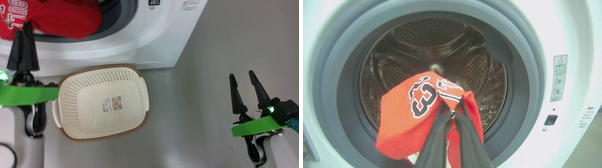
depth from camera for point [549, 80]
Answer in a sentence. In camera coordinates, point [549, 80] has a depth of 6.3 inches.
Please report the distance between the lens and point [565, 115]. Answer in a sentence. Point [565, 115] lies at roughly 7.1 inches from the camera.
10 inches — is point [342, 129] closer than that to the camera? Yes.
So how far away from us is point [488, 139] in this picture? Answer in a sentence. The distance between the lens and point [488, 139] is 10.0 inches.
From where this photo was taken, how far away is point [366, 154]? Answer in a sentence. From the viewpoint of this photo, point [366, 154] is 7.7 inches away.
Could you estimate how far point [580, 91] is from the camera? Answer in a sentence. The distance from the camera to point [580, 91] is 6.3 inches.
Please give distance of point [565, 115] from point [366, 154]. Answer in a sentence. The Euclidean distance from point [565, 115] to point [366, 154] measures 13.6 inches.
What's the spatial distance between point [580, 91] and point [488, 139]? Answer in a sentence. Point [580, 91] and point [488, 139] sit about 7.1 inches from each other.
